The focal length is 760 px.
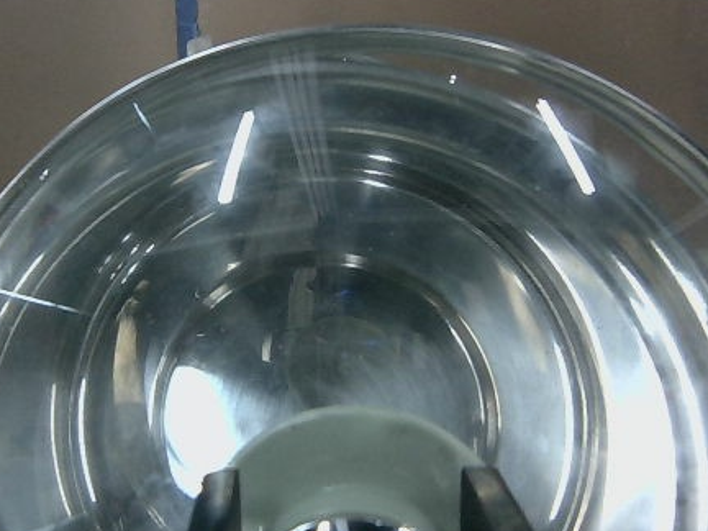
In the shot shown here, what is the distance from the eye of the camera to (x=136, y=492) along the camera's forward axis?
284mm

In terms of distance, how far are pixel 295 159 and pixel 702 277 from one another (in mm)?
124

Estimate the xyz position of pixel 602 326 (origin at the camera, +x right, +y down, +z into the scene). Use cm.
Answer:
(8.1, 2.0, 25.5)

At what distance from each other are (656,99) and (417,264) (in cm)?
13.4

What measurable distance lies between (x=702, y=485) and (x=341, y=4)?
9.05 inches

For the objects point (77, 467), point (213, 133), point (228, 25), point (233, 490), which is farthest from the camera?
point (228, 25)

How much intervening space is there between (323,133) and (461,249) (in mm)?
74

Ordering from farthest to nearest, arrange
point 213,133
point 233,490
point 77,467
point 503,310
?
point 503,310 > point 77,467 > point 213,133 > point 233,490

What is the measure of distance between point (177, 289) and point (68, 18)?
0.471 feet

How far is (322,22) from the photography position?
0.330 m

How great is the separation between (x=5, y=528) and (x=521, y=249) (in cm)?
18.9

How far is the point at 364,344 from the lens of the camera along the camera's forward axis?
301mm

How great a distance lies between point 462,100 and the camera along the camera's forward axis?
219mm

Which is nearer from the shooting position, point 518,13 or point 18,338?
point 18,338

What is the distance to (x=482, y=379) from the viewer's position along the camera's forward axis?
0.984 ft

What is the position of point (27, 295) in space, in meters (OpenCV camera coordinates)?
(-0.099, 0.009, 0.224)

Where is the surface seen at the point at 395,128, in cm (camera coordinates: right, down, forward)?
(1.3, -4.2, 23.3)

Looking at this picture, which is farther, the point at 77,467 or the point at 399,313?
the point at 399,313

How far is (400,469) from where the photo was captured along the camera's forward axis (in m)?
0.159

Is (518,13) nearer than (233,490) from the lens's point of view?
No

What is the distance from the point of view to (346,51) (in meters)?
0.208

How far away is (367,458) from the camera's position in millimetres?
159

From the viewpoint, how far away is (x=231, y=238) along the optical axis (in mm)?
273
